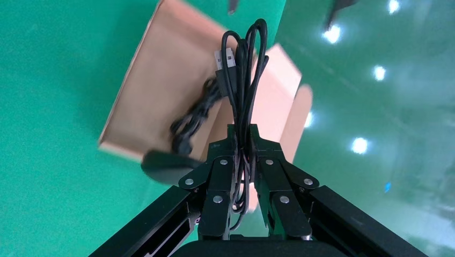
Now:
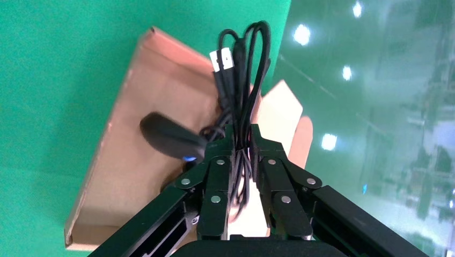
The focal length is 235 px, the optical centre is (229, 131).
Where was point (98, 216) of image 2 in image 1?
[118, 138]
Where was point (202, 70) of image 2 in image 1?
[208, 33]
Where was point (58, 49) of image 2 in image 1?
[98, 7]
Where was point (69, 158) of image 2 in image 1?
[100, 89]
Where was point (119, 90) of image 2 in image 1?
[140, 42]
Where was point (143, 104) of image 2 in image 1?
[158, 55]
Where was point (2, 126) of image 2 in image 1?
[58, 58]
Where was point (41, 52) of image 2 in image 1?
[87, 8]
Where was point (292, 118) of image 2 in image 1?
[293, 87]
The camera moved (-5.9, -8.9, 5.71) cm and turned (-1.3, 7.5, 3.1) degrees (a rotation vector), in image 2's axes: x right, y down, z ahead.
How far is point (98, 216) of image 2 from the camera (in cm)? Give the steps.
Same point in image 1: (118, 138)
Lens distortion: small
Without the rotation = (118, 138) rotated by (1.3, -7.5, -3.1) degrees = (78, 140)
Shift in y = 140 - 216 = -76 px
Pixels from centre = 140 - 131 = 9 px
Depth = (focal length × move down - pixels from centre × move ahead) / shift = (235 × (-8.9) - 9 × 5.71) / (-76) = (-2091.5 - 51.39) / (-76) = -2142.89 / (-76) = 28.2 cm
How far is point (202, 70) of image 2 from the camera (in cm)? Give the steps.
Same point in image 1: (208, 33)
Lens distortion: small
Without the rotation = (208, 33) rotated by (1.3, -7.5, -3.1) degrees = (170, 27)
Shift in y = 27 - 70 = -43 px
Pixels from centre = 27 - 131 = -104 px
Depth = (focal length × move down - pixels from centre × move ahead) / shift = (235 × (-8.9) - (-104) × 5.71) / (-43) = (-2091.5 - (-593.84)) / (-43) = -1497.66 / (-43) = 34.8 cm
